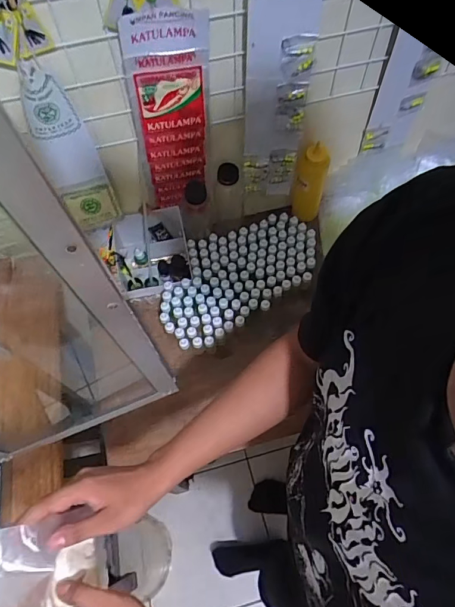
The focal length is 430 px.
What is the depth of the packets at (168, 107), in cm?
70.4
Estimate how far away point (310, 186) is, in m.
0.860
